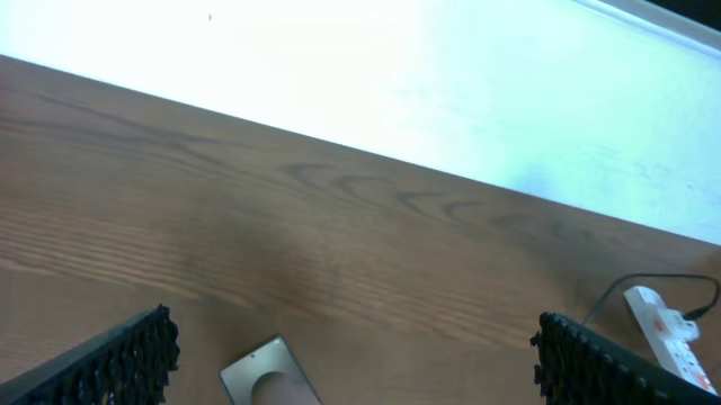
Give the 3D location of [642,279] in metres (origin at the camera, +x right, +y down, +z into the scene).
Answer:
(0.562, 0.155, 0.730)

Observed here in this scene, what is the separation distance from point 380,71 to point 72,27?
0.48 metres

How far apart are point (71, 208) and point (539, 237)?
0.76 meters

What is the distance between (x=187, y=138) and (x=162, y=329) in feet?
1.88

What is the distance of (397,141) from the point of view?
27.51 inches

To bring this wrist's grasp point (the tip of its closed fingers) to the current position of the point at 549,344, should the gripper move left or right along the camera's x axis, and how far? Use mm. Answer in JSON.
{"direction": "right", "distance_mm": 47}

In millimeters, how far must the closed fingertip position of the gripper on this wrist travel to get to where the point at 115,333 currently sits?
55

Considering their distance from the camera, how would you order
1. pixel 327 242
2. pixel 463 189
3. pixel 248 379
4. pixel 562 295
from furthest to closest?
pixel 463 189, pixel 562 295, pixel 327 242, pixel 248 379

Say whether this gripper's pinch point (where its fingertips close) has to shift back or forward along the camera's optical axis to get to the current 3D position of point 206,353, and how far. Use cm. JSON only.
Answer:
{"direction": "forward", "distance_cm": 30.6}

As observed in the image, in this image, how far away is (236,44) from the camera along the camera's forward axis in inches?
22.38

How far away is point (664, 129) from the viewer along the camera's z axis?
67.0 centimetres

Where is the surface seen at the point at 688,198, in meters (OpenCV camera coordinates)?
(0.719, -0.009, 0.801)

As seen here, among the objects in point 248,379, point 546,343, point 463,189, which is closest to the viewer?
point 546,343

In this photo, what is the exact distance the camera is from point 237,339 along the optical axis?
421 millimetres

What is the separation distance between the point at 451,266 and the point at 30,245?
1.823 feet

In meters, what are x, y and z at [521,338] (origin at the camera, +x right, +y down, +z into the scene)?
(0.236, 0.203, 0.545)

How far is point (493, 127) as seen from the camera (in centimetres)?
67.4

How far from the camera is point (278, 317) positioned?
45.2 cm

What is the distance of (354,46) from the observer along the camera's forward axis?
0.57m

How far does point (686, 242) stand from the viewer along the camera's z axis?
880 mm

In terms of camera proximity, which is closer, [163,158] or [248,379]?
[248,379]

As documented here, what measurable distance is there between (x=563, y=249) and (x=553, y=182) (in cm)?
14.6

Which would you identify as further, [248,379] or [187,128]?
[187,128]

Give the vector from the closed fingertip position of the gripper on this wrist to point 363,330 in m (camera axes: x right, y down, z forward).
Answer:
(0.001, 0.132, 0.381)

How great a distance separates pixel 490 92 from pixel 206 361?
57.6 centimetres

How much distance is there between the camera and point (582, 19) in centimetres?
53.4

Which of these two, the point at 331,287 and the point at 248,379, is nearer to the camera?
the point at 248,379
